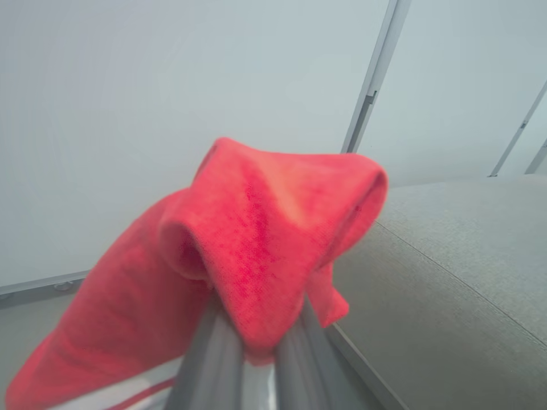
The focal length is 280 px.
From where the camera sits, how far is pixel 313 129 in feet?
2.36

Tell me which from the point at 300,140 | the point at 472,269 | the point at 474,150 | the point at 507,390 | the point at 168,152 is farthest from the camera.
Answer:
the point at 474,150

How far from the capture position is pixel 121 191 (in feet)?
1.74

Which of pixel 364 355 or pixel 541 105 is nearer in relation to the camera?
pixel 364 355

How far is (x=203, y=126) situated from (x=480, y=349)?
56.7 cm

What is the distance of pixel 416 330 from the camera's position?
0.39m

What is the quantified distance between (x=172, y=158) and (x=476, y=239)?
0.55m

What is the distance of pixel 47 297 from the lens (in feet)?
1.92

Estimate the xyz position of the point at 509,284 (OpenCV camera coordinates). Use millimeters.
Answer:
(305, 103, 353)

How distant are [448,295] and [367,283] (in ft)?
0.40

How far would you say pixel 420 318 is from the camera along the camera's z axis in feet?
1.28

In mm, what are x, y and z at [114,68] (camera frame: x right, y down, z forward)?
(-251, -216, 429)

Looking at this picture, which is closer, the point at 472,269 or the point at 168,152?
the point at 472,269

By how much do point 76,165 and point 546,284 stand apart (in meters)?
0.73

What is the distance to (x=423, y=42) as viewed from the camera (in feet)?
2.48

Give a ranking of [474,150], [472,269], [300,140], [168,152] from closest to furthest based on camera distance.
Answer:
[472,269]
[168,152]
[300,140]
[474,150]

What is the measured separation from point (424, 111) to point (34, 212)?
1061 mm

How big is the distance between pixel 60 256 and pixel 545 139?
181.1 centimetres

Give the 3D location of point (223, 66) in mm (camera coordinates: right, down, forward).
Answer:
(-94, -258, 520)

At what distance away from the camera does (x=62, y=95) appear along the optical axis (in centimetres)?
40.8

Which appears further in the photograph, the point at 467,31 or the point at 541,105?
the point at 541,105

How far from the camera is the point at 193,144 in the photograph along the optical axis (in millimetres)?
566

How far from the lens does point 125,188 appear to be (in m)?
0.53
